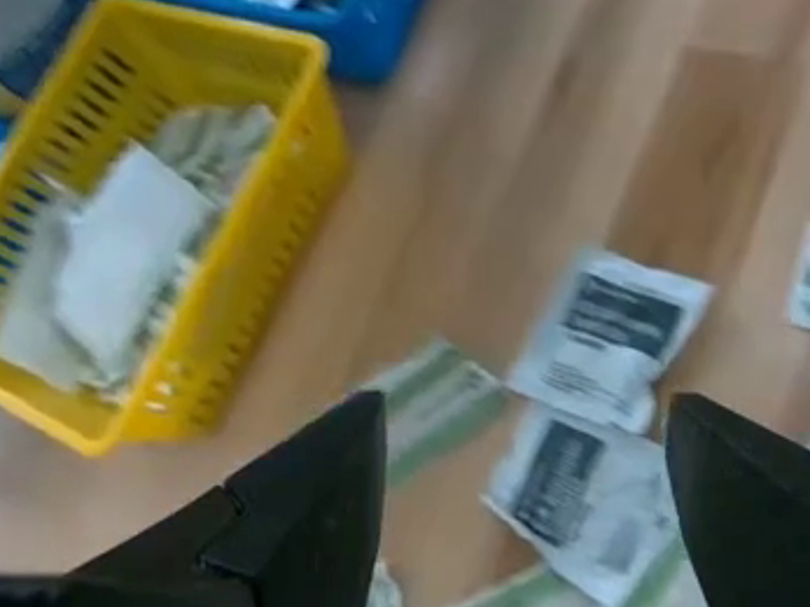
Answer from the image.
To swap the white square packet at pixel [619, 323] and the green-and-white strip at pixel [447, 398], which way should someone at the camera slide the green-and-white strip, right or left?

right

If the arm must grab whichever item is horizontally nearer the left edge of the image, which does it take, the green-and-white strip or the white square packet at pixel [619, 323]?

the green-and-white strip

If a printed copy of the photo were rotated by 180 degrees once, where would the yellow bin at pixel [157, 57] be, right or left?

right

